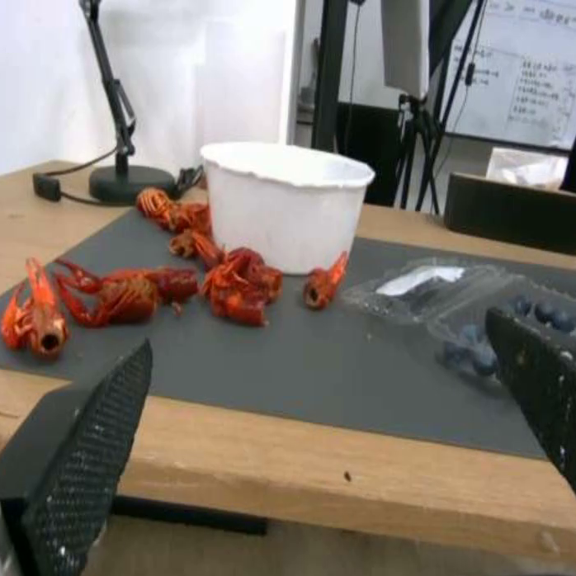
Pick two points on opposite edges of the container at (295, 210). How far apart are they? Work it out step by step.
Actual size ≈ 17.8 cm
Edges: (210, 194), (356, 222)
Size in the image = √((356 - 210)² + (222 - 194)²) = 149 px
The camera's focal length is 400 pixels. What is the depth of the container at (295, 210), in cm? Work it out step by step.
Depth = focal length × actual size / size in the image = 400 × 17.8 / 149 = 47.8 cm
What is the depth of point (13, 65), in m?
0.824
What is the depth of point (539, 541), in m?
0.224
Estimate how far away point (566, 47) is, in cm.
239.6
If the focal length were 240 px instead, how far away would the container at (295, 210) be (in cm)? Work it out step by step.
Depth = focal length × actual size / size in the image = 240 × 17.8 / 149 = 28.7 cm
